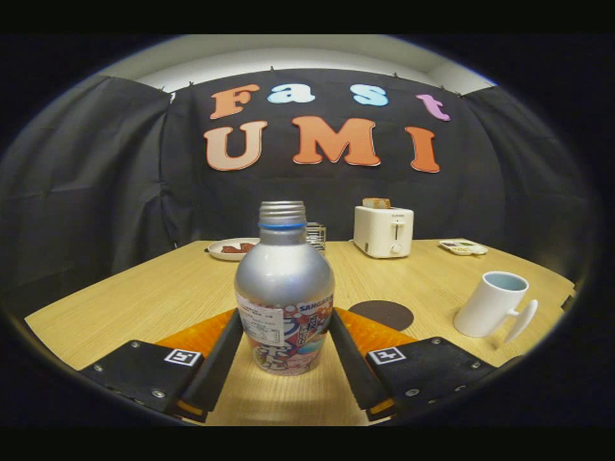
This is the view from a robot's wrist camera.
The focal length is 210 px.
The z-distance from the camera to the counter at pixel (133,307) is 0.24 meters.
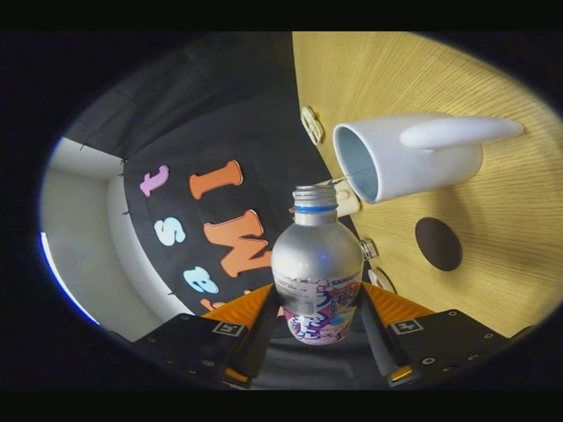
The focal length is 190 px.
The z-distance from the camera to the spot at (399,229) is 0.30 meters.
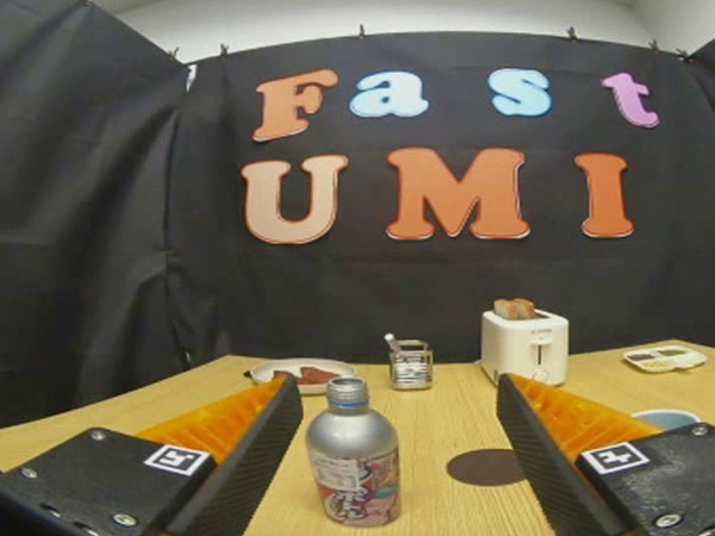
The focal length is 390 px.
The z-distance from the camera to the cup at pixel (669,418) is 0.24 meters.
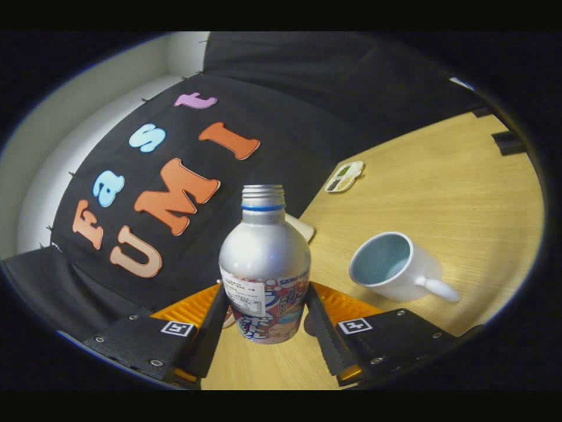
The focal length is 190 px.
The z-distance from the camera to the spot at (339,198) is 0.55 meters.
